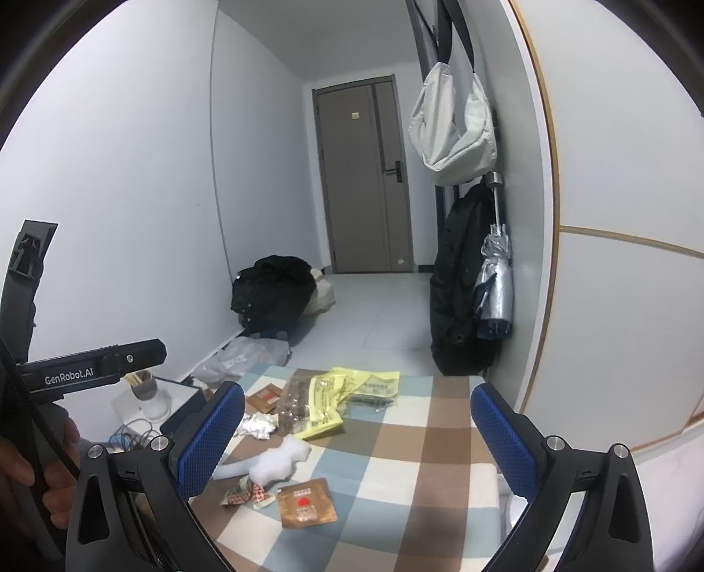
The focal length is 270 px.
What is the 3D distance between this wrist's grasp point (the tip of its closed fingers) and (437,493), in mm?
220

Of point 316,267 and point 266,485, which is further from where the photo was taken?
point 316,267

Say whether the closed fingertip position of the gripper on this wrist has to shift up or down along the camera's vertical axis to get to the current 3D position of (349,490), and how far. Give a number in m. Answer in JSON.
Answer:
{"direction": "down", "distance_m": 0.176}

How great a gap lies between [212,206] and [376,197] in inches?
62.49

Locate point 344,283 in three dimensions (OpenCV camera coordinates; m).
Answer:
(-0.137, -0.201, 2.461)

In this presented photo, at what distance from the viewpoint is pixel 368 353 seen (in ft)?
4.35

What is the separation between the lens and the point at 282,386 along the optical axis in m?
0.46

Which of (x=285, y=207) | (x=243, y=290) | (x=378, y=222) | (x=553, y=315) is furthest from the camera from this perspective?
(x=378, y=222)

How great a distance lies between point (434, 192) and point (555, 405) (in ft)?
7.30

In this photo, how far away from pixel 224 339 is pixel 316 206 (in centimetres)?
166.7

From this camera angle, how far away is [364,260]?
269.9 centimetres

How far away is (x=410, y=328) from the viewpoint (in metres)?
1.51

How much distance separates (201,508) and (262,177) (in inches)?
74.01

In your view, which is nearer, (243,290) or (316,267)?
(243,290)

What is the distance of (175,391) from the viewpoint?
2.810ft

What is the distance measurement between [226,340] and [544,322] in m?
1.46

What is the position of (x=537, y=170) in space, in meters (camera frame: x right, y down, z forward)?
(0.254, -0.192, 0.290)

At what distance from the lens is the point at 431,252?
2481 mm

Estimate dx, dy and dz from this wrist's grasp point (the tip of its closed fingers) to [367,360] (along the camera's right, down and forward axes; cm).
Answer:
(3.8, 22.3, 114.1)

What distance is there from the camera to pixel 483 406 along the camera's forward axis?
92 mm

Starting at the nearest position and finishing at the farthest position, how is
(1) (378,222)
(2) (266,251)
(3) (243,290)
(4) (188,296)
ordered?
(4) (188,296) < (3) (243,290) < (2) (266,251) < (1) (378,222)

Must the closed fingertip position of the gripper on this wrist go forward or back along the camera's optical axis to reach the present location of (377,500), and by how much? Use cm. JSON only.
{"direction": "forward", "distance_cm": 11.4}

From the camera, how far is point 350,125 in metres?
2.18

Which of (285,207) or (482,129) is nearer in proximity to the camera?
(482,129)

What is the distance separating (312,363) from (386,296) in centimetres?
93.3

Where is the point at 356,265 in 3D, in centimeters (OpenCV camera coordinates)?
(-3.3, -39.9, 274.1)

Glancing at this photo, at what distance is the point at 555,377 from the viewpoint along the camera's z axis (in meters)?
0.38
